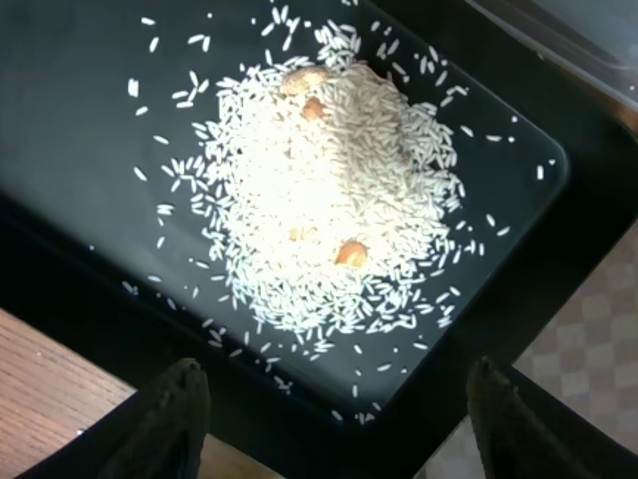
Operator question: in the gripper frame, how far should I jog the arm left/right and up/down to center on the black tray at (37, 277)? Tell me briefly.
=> Go 12.6 cm left and 4.2 cm down.
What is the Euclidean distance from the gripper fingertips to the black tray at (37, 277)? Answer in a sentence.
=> The black tray at (37, 277) is located 16.6 cm from the end effector's fingertips.
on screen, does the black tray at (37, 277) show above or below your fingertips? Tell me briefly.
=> In the picture, the black tray at (37, 277) is above the fingertips.
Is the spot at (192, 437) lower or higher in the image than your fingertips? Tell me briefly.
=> The spot at (192, 437) is lower in the image.
